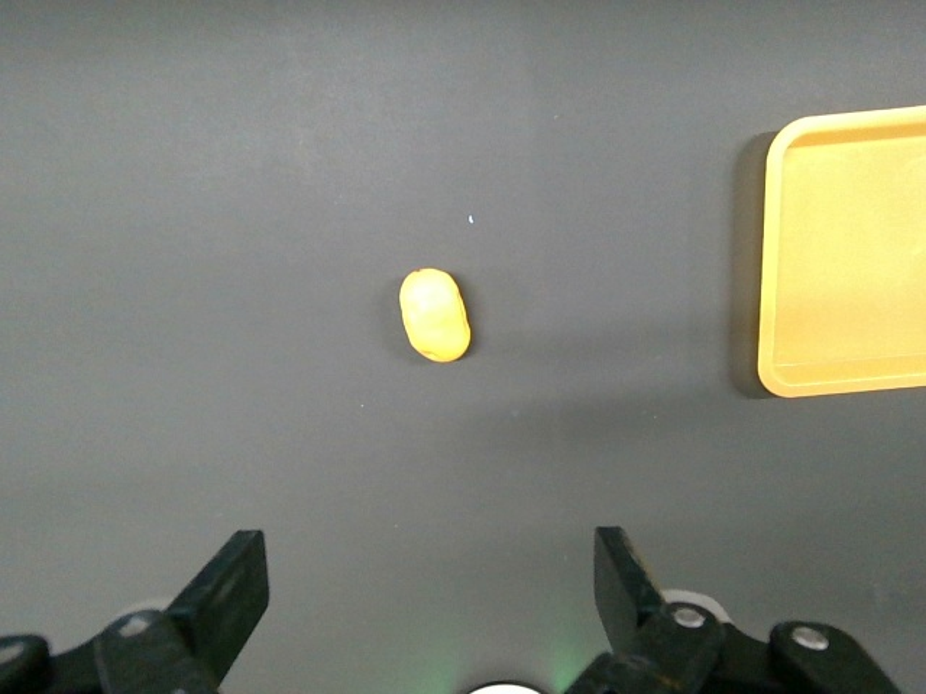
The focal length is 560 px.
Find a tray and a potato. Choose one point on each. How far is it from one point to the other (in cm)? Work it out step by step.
Tray: pixel (847, 246), depth ≈ 54.0 cm
Potato: pixel (433, 317), depth ≈ 50.9 cm
Offset across the image ≈ 40.6 cm
Depth offset = 54.0 - 50.9 = 3.1 cm
Straight-line distance = √(offset across the image² + depth offset²) = √(40.6² + 3.1²) = 40.7 cm
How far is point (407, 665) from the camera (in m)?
0.666
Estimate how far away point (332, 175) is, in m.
0.529
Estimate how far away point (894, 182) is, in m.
0.526
